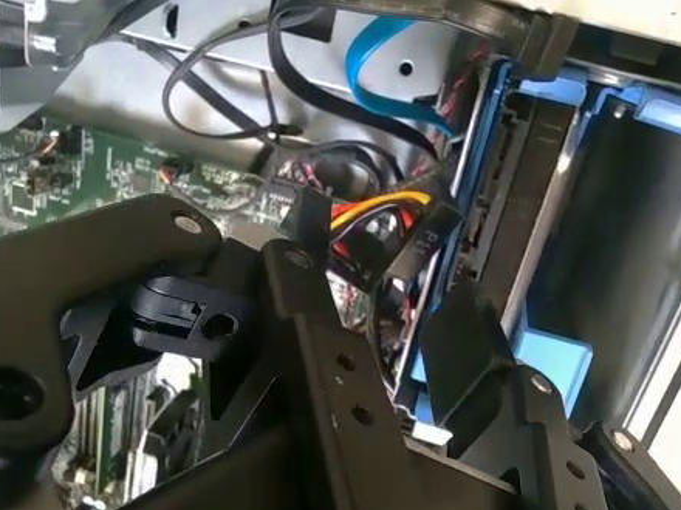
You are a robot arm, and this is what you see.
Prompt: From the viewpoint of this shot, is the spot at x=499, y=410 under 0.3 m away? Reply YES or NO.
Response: YES

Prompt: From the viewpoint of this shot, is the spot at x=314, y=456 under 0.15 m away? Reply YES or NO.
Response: YES

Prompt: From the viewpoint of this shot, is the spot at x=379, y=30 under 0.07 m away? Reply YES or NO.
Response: NO

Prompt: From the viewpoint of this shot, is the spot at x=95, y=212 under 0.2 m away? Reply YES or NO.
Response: YES

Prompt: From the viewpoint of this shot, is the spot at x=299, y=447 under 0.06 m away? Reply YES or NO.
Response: NO

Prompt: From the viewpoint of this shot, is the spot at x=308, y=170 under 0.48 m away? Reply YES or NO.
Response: YES

